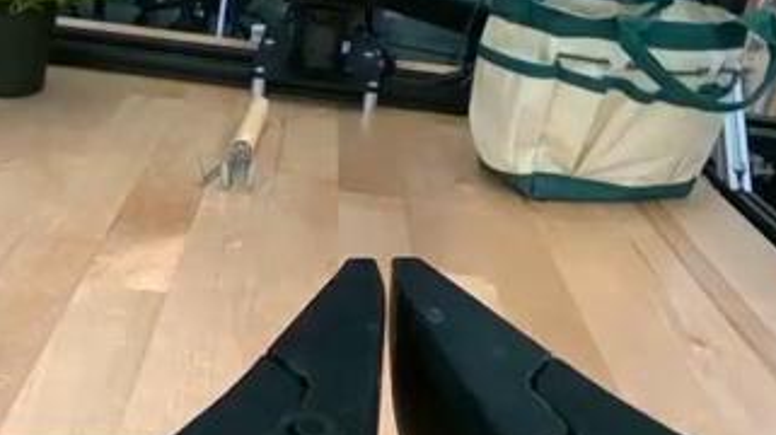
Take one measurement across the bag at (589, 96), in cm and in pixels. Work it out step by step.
Physical span ~ 22.0 cm
Edge pixels: (473, 91), (751, 105)
Apparent span = sqrt((751 - 473)**2 + (105 - 91)**2) = 278 px
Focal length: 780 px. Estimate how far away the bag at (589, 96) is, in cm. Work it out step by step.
Depth = focal length * physical span / apparent span = 780 * 22.0 / 278 = 61.7 cm
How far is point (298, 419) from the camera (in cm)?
6.2
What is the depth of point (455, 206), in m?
0.586
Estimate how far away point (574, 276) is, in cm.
51.0
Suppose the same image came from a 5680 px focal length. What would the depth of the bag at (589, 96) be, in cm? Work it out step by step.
Depth = focal length * physical span / apparent span = 5680 * 22.0 / 278 = 449.5 cm
